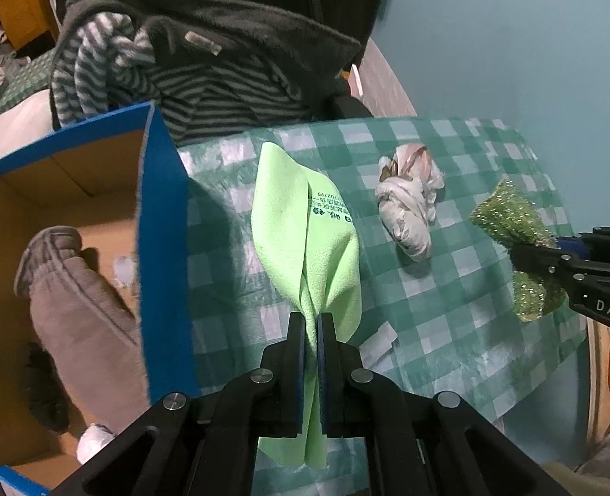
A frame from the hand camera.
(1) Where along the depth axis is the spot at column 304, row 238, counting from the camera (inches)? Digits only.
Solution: 5.1
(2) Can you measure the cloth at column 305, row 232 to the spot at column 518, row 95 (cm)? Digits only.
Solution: 53.9
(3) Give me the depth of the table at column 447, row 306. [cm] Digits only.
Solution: 25.6
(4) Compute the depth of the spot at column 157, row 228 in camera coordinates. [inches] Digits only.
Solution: 6.5
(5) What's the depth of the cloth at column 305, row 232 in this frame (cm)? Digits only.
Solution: 13.1
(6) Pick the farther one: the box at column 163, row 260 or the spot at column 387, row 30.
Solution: spot at column 387, row 30
